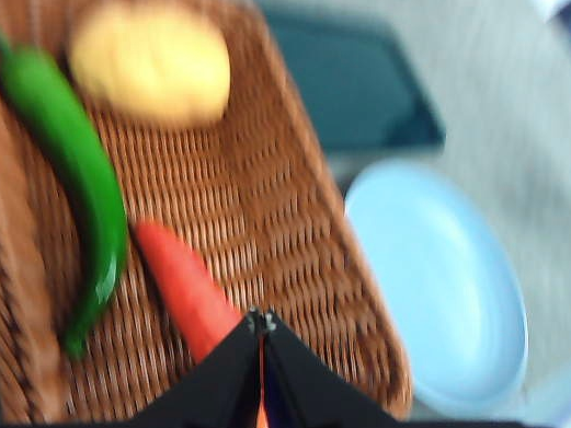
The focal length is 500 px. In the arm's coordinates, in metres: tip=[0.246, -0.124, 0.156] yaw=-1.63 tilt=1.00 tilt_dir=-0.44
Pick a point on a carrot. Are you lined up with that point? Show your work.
Carrot: pixel (205, 317)
Going straight down, the gripper lands at: (113, 415)
Error right in the picture ≈ 0.029 m
Error up in the picture ≈ 0.043 m
Picture right, in the arm's axes = (cos(yaw), sin(yaw)) = (cos(-1.63), sin(-1.63)) = (-0.059, -0.998)
Picture up, in the arm's axes = (-sin(yaw), cos(yaw)) = (0.998, -0.059)
Move = error right × picture right + error up × picture up = 0.029 × (-0.059, -0.998) + 0.043 × (0.998, -0.059) = (0.041, -0.031) m
Goal = tip + move = (0.246, -0.124) + (0.041, -0.031) = (0.287, -0.155) m
Length of the move = √(0.041² + (-0.031)²) = 0.051 m
Lined up (within 0.02 m)? 0.051 ≥ 0.02, so no
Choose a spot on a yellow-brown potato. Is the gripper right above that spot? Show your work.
Yellow-brown potato: pixel (149, 56)
Going straight down, the gripper lands at: (113, 415)
Error right in the picture ≈ -0.024 m (as if seen from straight overhead; perspective puts the point's pixel right of the landing spot)
Error up in the picture ≈ 0.172 m
Picture right, in the arm's axes = (cos(yaw), sin(yaw)) = (cos(-1.63), sin(-1.63)) = (-0.059, -0.998)
Picture up, in the arm's axes = (-sin(yaw), cos(yaw)) = (0.998, -0.059)
Move = error right × picture right + error up × picture up = -0.024 × (-0.059, -0.998) + 0.172 × (0.998, -0.059) = (0.173, 0.014) m
Goal = tip + move = (0.246, -0.124) + (0.173, 0.014) = (0.419, -0.110) m
Length of the move = √(0.173² + 0.014²) = 0.174 m
Lined up (within 0.02 m)? 0.174 ≥ 0.02, so no
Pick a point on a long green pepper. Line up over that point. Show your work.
Long green pepper: pixel (40, 93)
Going straight down, the gripper lands at: (113, 415)
Error right in the picture ≈ -0.070 m
Error up in the picture ≈ 0.144 m
Picture right, in the arm's axes = (cos(yaw), sin(yaw)) = (cos(-1.63), sin(-1.63)) = (-0.059, -0.998)
Picture up, in the arm's axes = (-sin(yaw), cos(yaw)) = (0.998, -0.059)
Move = error right × picture right + error up × picture up = -0.070 × (-0.059, -0.998) + 0.144 × (0.998, -0.059) = (0.148, 0.061) m
Goal = tip + move = (0.246, -0.124) + (0.148, 0.061) = (0.394, -0.063) m
Length of the move = √(0.148² + 0.061²) = 0.160 m
Lined up to begin with (within 0.02 m)? 0.160 ≥ 0.02, so no
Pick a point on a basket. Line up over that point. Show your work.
Basket: pixel (244, 187)
Going straight down, the gripper lands at: (113, 415)
Error right in the picture ≈ 0.060 m
Error up in the picture ≈ 0.145 m
Picture right, in the arm's axes = (cos(yaw), sin(yaw)) = (cos(-1.63), sin(-1.63)) = (-0.059, -0.998)
Picture up, in the arm's axes = (-sin(yaw), cos(yaw)) = (0.998, -0.059)
Move = error right × picture right + error up × picture up = 0.060 × (-0.059, -0.998) + 0.145 × (0.998, -0.059) = (0.141, -0.068) m
Goal = tip + move = (0.246, -0.124) + (0.141, -0.068) = (0.387, -0.192) m
Length of the move = √(0.141² + (-0.068)²) = 0.157 m
Lined up to begin with (within 0.02 m)? 0.157 ≥ 0.02, so no
